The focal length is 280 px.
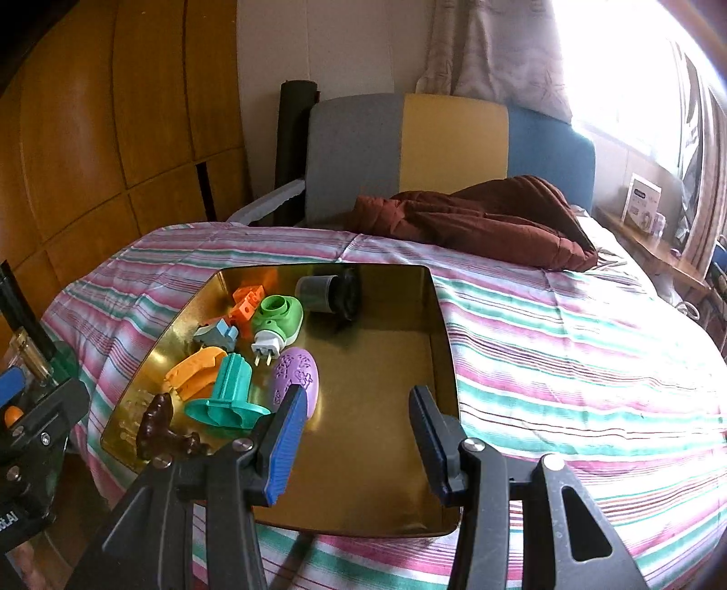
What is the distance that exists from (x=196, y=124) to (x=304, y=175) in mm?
597

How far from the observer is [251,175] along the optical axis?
1.33 metres

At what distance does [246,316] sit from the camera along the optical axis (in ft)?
1.03

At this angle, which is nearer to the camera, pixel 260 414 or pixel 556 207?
pixel 260 414

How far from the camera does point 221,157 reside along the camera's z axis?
1.08 m

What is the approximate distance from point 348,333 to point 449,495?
252mm

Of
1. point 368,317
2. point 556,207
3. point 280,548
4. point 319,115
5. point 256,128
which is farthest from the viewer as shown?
point 256,128

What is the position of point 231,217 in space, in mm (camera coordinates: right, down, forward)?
(-370, -292, 727)

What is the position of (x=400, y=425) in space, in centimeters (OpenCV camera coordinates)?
(3.6, 9.2, 22.0)

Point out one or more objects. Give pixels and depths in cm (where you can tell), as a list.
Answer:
- striped bed (568, 363): 26.1 cm
- purple case (298, 375): 22.8 cm
- tray (436, 326)

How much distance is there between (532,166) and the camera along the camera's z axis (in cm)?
72.0

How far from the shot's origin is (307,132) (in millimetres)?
935

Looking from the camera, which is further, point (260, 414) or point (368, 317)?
point (368, 317)

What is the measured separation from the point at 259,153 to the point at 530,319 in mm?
1478

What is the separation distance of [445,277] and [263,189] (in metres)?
1.34

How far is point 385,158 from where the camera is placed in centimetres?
87.6

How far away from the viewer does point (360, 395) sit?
0.25 meters

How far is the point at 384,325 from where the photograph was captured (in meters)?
0.32
